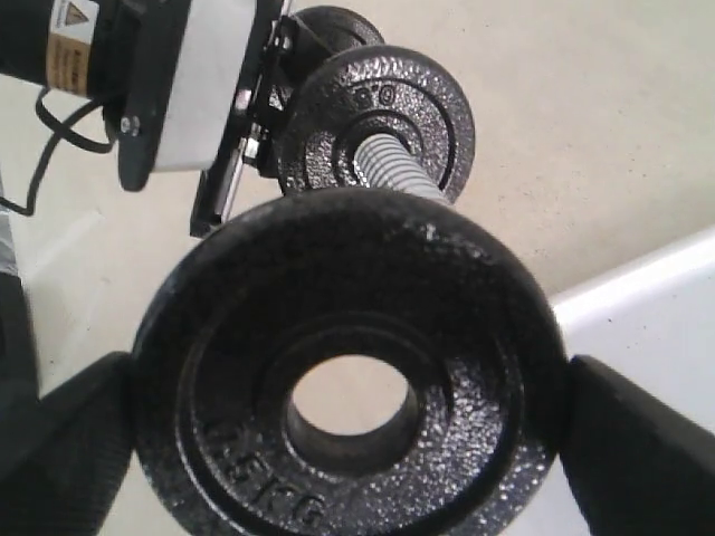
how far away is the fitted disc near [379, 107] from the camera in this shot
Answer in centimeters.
The depth is 22.4 centimeters.
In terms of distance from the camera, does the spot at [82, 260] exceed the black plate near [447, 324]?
Yes
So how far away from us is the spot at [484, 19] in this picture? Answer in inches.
17.2 inches or so.
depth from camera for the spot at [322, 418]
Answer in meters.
Maybe 0.088 meters.
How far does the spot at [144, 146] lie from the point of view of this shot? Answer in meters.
The spot at [144, 146] sits about 0.154 meters away.
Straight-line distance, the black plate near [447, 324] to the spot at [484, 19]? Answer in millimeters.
It comes to 400 millimeters.
